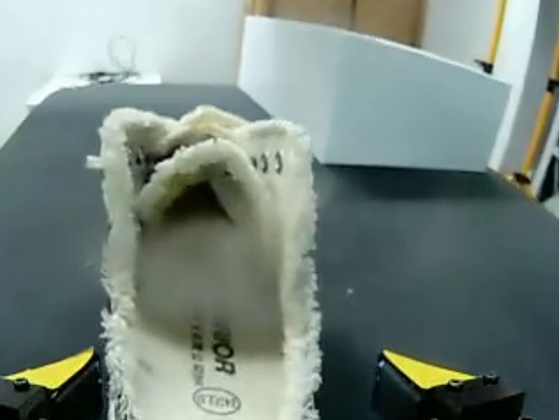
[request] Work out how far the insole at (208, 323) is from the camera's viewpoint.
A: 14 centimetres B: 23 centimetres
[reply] A
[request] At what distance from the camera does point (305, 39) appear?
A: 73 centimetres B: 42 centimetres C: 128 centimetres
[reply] B
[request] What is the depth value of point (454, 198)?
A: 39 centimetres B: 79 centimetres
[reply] A
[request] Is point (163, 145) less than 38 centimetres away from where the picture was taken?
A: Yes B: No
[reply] A
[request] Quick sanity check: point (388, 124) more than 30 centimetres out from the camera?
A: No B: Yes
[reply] B
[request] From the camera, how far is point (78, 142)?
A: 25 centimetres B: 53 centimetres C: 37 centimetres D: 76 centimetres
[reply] C
